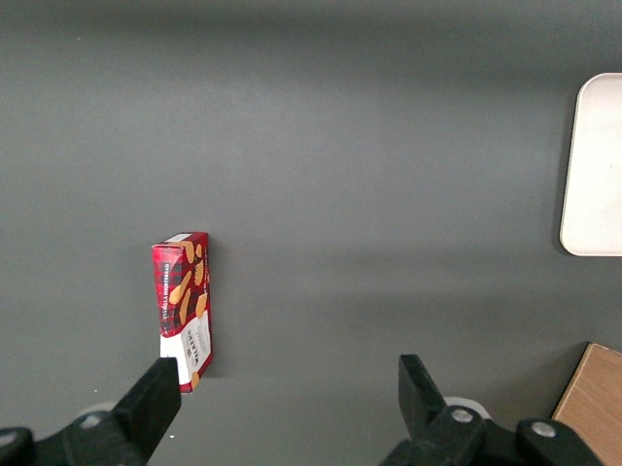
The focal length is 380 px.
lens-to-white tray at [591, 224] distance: 55 centimeters.
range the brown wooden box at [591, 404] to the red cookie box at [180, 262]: 60 centimeters.
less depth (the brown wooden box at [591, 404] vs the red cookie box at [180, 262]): The red cookie box.
